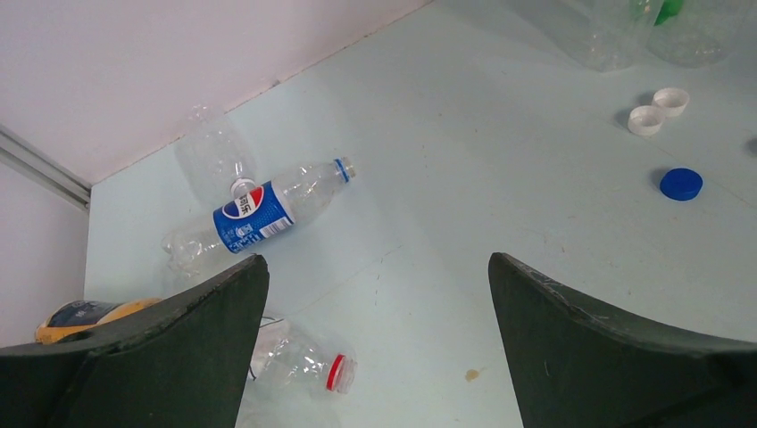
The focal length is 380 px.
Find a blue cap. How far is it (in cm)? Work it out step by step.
Position in the image: (682, 182)
Edges: (674, 199), (688, 169)
Span in pixels = sqrt((688 - 674)**2 + (199 - 169)**2) = 33 px
Real span ~ 3.1 cm
Depth = focal length * real span / span in pixels = 380 * 3.1 / 33 = 35.7 cm
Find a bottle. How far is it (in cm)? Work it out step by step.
Position in the image: (290, 200)
Edges: (249, 193), (270, 235)
Span in pixels = sqrt((270 - 249)**2 + (235 - 193)**2) = 47 px
Real span ~ 5.4 cm
Depth = focal length * real span / span in pixels = 380 * 5.4 / 47 = 43.7 cm
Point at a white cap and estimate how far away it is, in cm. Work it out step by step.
Position in the image: (647, 115)
Edges: (628, 121), (663, 121)
Span in pixels = 663 - 628 = 35 px
Real span ~ 3.5 cm
Depth = focal length * real span / span in pixels = 380 * 3.5 / 35 = 38.0 cm
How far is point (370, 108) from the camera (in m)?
0.542
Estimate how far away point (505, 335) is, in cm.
11.9
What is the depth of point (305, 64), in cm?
66.1
